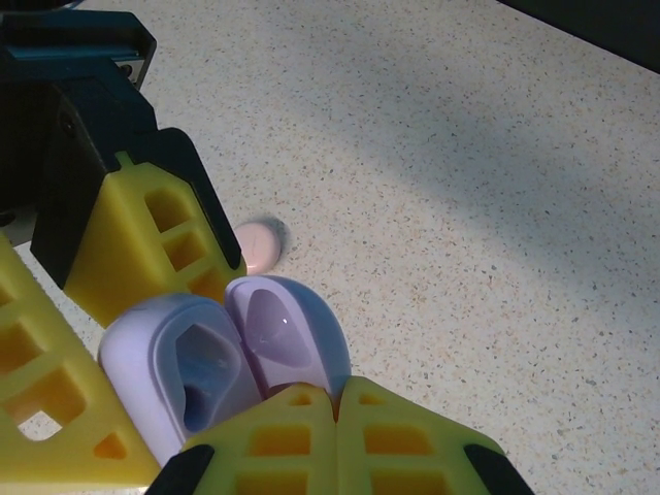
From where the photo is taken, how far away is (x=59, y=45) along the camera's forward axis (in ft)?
0.309

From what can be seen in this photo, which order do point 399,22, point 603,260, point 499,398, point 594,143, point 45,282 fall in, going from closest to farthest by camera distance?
point 499,398 < point 603,260 < point 594,143 < point 45,282 < point 399,22

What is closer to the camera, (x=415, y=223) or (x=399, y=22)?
(x=415, y=223)

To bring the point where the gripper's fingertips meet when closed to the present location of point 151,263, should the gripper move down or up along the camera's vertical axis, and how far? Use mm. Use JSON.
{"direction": "up", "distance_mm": 32}

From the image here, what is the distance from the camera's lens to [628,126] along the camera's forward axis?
363 millimetres

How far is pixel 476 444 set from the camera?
0.203 feet

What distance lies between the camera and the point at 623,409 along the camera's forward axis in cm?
28.9

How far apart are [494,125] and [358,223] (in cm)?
16.2

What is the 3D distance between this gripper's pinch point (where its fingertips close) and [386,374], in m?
0.237

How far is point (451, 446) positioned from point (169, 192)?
8.2cm

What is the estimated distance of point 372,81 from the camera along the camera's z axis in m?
0.416

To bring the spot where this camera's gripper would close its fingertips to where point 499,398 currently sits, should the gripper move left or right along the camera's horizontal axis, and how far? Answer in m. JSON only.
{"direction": "right", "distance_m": 0.125}

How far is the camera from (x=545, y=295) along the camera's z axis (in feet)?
1.058

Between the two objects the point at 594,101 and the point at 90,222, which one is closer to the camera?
the point at 90,222

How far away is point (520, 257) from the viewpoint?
1.101 feet

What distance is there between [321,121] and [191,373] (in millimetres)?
362

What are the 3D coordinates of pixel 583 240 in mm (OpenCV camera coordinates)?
(210, -9, 333)

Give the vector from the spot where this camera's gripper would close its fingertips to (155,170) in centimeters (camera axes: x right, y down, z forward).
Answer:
(-4.3, -5.4, 0.3)

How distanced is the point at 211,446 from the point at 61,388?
3.4cm

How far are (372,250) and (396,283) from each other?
0.118 ft

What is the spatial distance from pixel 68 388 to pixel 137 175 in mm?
46

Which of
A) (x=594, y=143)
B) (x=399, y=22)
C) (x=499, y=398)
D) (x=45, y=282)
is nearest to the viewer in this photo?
(x=499, y=398)

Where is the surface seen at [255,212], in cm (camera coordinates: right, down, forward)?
(-7.2, -3.7, 38.2)

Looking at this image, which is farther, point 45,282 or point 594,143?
point 45,282

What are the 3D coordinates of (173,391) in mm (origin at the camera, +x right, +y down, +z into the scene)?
(-29, 26, 74)

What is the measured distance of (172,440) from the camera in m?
0.076

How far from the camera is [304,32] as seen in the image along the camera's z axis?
1.481 feet
